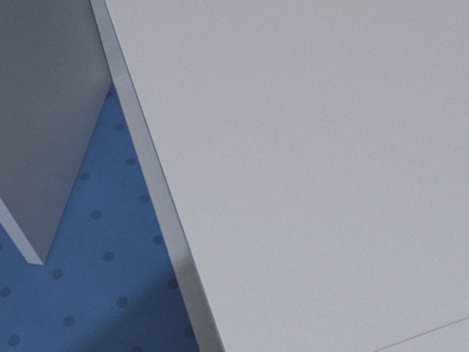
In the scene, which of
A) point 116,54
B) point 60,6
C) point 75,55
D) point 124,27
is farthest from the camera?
point 116,54

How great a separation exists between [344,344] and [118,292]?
35.7cm

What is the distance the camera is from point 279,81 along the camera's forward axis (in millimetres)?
257

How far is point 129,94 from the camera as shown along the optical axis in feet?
2.061

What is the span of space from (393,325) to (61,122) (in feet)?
1.319

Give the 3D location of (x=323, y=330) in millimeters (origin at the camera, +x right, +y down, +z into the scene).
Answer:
(28, 48, 199)

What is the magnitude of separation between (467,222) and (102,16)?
1.441ft

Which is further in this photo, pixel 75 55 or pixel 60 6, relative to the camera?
pixel 75 55

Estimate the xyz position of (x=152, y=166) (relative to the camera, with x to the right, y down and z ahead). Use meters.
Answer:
(-0.075, -0.009, 0.579)

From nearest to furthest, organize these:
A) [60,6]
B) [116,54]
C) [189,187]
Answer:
1. [189,187]
2. [60,6]
3. [116,54]

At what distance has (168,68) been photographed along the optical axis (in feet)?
0.861

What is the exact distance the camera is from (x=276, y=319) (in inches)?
7.92

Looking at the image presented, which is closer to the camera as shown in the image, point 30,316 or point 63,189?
point 30,316

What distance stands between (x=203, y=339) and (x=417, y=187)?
0.990 feet

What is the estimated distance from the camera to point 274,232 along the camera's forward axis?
0.218 meters

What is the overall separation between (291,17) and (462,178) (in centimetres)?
10.2

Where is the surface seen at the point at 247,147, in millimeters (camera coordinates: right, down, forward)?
(5, -11, 239)

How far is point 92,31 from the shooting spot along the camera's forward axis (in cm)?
58.1

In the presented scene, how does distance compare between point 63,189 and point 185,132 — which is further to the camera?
point 63,189

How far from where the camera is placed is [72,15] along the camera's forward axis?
20.89 inches

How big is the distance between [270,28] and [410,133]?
7.7 cm

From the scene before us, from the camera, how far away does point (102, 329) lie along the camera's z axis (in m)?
0.508

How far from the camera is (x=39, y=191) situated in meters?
0.511
